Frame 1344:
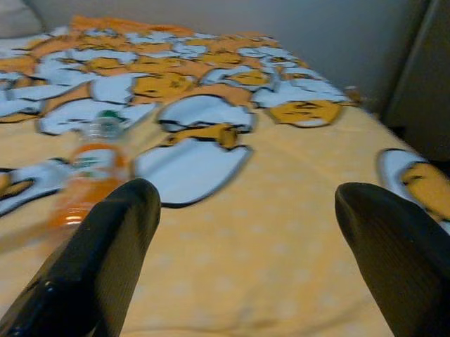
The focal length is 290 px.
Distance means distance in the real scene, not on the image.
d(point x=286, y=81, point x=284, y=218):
383 mm
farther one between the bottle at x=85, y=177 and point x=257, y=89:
point x=257, y=89
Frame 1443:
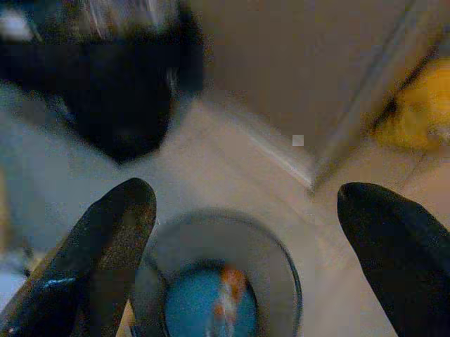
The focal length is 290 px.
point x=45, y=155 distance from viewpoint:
878 mm
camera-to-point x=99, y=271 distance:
60 mm
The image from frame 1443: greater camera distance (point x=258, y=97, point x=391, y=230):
point x=258, y=97
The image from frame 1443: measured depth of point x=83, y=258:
60 mm
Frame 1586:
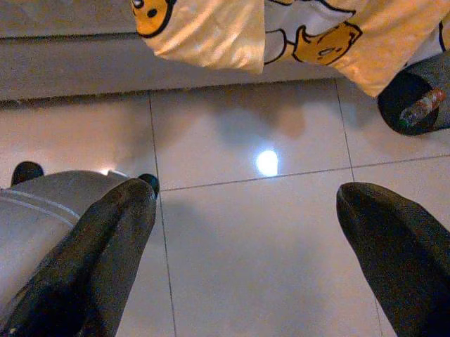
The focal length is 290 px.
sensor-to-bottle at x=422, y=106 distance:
713 mm
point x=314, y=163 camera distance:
756 mm
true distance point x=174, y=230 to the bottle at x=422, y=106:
691 mm
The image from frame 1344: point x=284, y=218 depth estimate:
237 mm
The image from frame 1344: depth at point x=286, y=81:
551 mm
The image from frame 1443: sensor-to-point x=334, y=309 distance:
616 mm
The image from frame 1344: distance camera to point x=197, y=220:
234 mm
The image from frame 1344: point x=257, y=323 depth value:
173 mm
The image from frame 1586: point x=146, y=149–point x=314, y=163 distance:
438 mm
